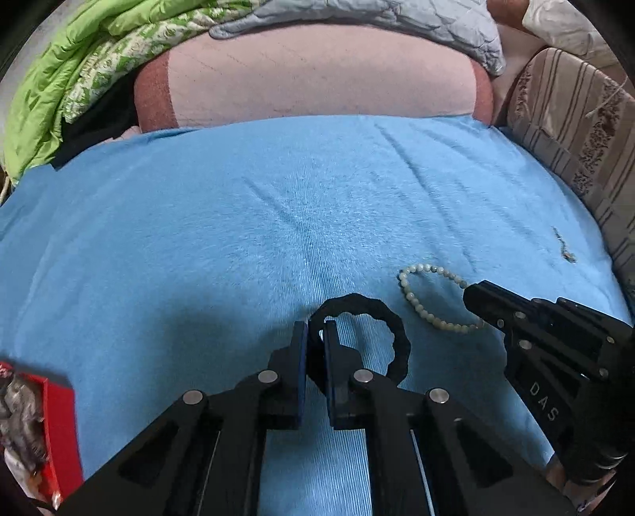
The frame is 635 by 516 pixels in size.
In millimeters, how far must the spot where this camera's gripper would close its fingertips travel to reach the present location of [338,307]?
17

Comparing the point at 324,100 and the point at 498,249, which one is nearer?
the point at 498,249

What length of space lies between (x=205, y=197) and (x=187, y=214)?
27mm

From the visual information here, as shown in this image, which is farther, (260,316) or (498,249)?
(498,249)

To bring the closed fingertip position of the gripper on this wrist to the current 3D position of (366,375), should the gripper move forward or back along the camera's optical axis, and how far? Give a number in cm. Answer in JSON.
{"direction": "back", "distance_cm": 5.2}

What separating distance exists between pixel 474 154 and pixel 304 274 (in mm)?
349

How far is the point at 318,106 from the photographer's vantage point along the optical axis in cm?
36.3

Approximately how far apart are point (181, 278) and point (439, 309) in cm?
19.8

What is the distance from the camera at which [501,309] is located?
4.32 inches

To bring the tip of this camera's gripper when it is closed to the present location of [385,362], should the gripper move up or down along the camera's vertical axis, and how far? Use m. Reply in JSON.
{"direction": "down", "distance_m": 0.028}

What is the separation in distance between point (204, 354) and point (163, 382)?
3.8cm

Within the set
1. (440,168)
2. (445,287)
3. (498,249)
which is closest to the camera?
(445,287)

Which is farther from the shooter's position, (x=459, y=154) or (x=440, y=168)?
(x=459, y=154)

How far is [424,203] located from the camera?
0.228 metres

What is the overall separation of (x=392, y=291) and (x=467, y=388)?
9.3 centimetres

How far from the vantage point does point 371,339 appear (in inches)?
5.93

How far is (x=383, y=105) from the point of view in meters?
0.375

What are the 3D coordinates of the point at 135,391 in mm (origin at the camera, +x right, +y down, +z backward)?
(-124, 87, -116)

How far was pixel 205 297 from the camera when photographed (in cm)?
16.1

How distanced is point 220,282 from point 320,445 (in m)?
0.130

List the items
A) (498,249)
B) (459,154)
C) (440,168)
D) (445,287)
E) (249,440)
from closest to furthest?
(249,440), (445,287), (498,249), (440,168), (459,154)

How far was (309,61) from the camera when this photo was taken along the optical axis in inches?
11.81

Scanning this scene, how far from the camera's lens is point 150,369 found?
0.127 m

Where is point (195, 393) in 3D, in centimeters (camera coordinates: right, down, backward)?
(-4.1, 4.4, -6.7)

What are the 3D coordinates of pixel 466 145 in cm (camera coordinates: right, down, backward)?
(25.6, -20.5, -32.1)

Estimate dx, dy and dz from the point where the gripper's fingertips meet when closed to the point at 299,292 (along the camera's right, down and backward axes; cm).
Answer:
(-1.2, -1.6, -3.7)

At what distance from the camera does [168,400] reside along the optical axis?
11.8 centimetres
